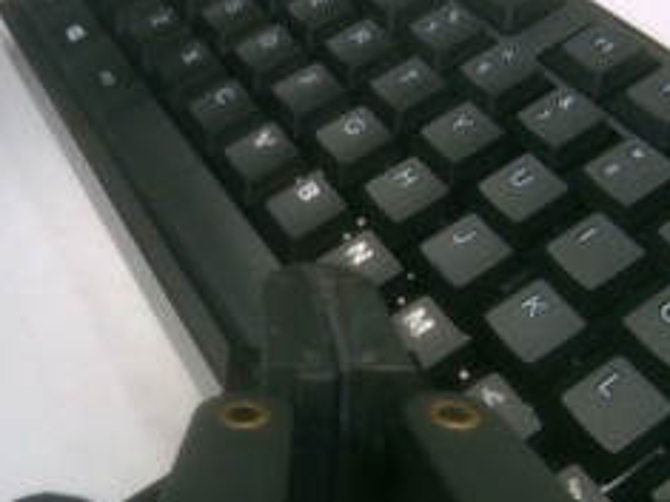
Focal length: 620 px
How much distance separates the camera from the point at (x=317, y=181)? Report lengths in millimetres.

138

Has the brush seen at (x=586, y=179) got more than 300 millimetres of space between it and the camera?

Not in this picture.

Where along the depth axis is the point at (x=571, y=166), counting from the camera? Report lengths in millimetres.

140

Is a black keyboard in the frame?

Yes.

